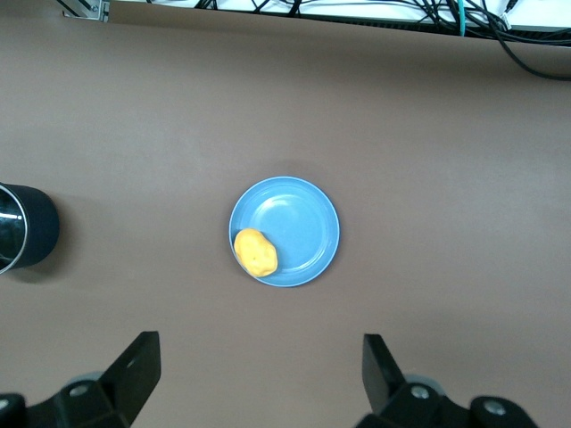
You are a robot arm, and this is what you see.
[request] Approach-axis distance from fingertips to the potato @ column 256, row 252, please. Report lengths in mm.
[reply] 426 millimeters
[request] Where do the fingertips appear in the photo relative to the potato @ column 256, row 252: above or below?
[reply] Below
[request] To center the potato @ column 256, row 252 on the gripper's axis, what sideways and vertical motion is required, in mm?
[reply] Left by 39 millimeters, down by 54 millimeters
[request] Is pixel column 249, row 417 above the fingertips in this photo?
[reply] No
